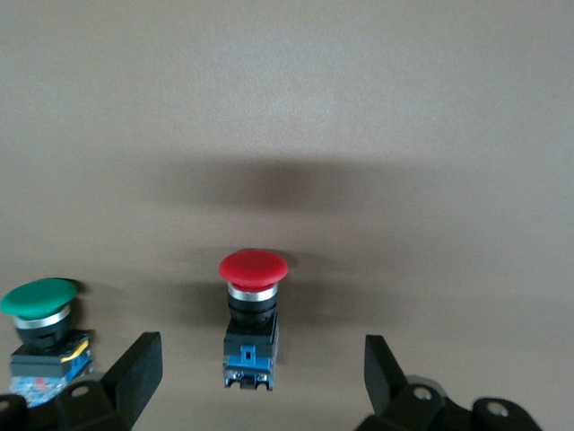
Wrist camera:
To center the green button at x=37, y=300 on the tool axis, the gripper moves 5.5 in to the left and 0.2 in up.
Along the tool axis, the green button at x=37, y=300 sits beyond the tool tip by 1.8 in.
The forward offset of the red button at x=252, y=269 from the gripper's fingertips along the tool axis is 1.3 in.
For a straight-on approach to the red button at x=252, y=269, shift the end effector 0.4 in to the left and 1.1 in up.
